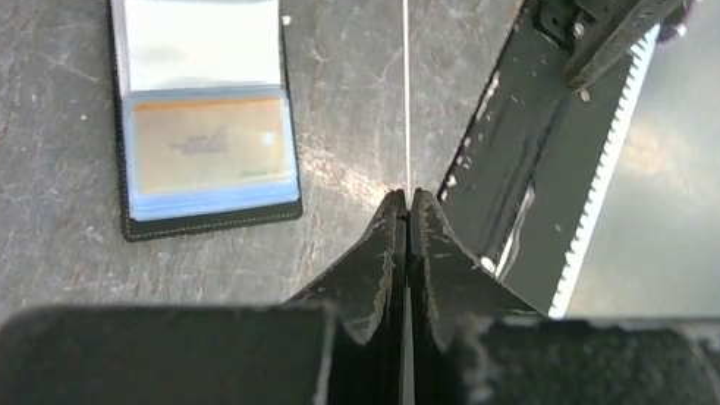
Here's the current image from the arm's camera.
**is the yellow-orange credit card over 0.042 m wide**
Yes

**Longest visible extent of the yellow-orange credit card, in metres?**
0.09 m

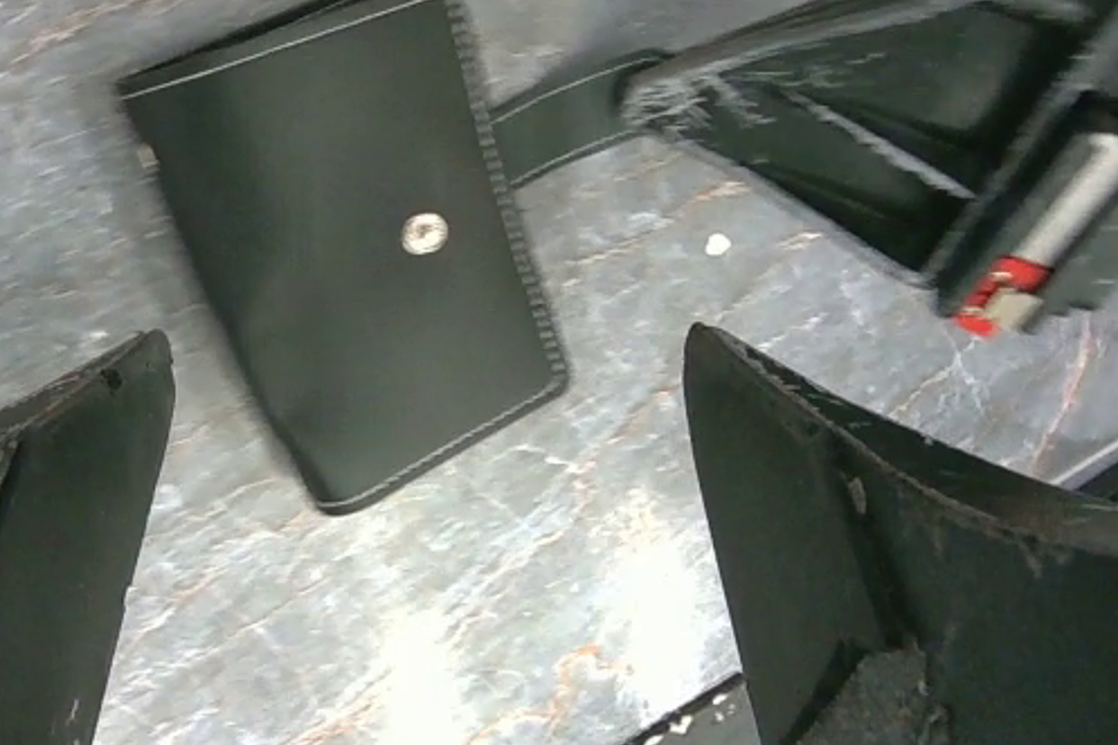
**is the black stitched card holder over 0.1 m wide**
No

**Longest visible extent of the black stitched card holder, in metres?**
0.10 m

